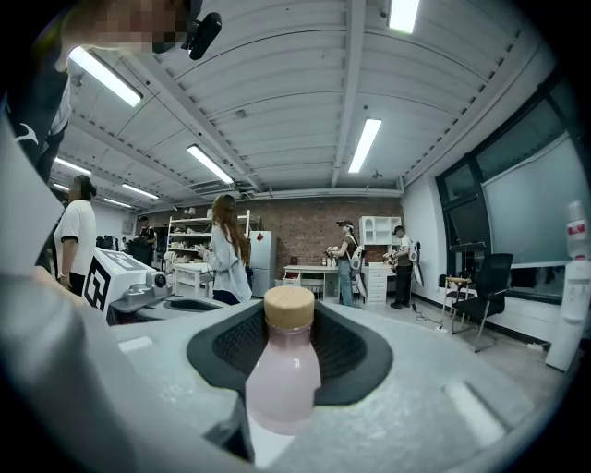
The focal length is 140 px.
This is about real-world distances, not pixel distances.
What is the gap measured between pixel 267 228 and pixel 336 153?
243.9 centimetres

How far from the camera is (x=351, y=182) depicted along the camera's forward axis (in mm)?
3338

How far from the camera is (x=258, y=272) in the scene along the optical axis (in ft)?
9.759

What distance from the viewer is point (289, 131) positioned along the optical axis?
6.100 feet

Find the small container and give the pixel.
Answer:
(281, 369)

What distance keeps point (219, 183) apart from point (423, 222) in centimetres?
469.3

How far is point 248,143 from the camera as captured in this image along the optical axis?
2095 mm

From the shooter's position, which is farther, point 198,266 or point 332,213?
point 332,213

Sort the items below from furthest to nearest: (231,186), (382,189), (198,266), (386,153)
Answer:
1. (231,186)
2. (382,189)
3. (386,153)
4. (198,266)

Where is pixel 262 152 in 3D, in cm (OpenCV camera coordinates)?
(-58.6, -151.5, 235.4)

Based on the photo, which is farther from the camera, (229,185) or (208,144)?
(229,185)

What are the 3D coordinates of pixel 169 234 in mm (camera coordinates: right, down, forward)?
(-3856, -5, 3479)

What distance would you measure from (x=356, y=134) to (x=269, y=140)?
1.414 meters

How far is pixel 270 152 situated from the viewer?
236.4cm

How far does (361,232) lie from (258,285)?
262.7 centimetres

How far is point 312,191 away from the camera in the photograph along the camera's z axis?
124.55 inches

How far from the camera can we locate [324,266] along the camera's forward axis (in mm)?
3130

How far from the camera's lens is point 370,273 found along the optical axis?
2444 mm
